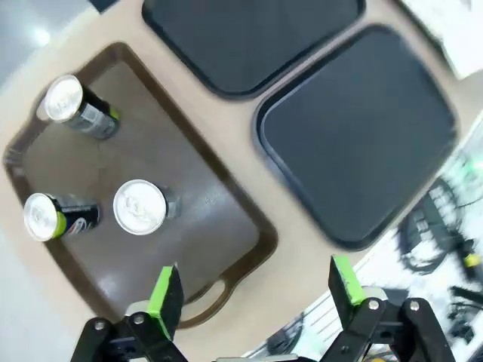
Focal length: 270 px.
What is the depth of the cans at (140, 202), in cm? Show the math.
Physical size ≈ 5.2 cm
Endpoints: (140, 179), (140, 234)
Size in pixels = 234 - 179 = 55 px
Depth = focal length * physical size / size in pixels = 270 * 5.2 / 55 = 25.5 cm
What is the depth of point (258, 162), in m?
0.376
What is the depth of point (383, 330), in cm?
8.4
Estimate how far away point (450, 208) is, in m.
0.580
